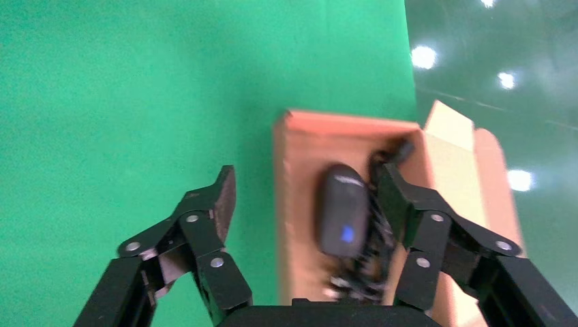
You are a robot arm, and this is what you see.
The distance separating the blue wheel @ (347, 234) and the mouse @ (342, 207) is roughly 2.9 centimeters.
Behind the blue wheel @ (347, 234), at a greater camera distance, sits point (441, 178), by 9.3 centimeters.
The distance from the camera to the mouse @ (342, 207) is 32.1 centimeters.
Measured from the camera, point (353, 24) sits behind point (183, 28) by 10.1 centimeters.
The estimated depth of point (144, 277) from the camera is 9.1 centimeters.
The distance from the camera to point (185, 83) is 33.0 centimeters.
